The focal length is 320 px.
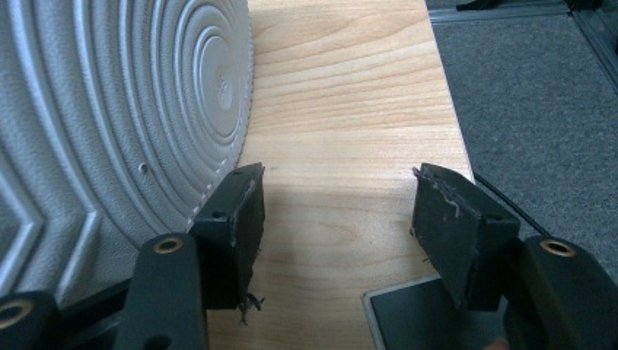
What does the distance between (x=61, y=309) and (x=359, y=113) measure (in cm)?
12.2

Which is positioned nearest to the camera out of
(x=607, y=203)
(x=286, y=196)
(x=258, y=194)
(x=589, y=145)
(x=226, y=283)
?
(x=226, y=283)

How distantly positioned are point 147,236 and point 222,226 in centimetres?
2.8

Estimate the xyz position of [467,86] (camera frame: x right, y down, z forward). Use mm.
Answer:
(470, -261, 935)

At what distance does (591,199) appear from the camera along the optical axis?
0.701 metres

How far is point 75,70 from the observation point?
2.35 inches

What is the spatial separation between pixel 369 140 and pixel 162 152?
81 mm

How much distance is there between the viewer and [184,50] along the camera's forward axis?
0.096 metres

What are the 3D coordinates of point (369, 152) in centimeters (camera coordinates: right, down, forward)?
(2.5, -0.9, 13.0)

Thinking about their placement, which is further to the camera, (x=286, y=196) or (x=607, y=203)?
(x=607, y=203)

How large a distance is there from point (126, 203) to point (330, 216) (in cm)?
6.7

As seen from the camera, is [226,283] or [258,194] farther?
[258,194]

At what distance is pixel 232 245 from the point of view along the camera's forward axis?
6.8cm

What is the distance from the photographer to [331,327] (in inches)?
3.78

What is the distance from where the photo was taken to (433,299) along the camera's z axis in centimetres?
9.5

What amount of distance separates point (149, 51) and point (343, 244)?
8.2cm

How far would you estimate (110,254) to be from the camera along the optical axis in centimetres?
7.0

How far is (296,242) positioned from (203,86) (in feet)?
0.207

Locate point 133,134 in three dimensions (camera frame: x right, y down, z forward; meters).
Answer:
(-0.042, -0.009, 0.075)

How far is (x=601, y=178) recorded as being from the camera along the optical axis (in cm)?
72.5

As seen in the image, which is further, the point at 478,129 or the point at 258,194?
the point at 478,129

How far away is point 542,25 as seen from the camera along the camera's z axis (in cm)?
103.8

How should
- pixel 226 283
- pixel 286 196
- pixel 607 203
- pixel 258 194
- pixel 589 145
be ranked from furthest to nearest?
pixel 589 145
pixel 607 203
pixel 286 196
pixel 258 194
pixel 226 283
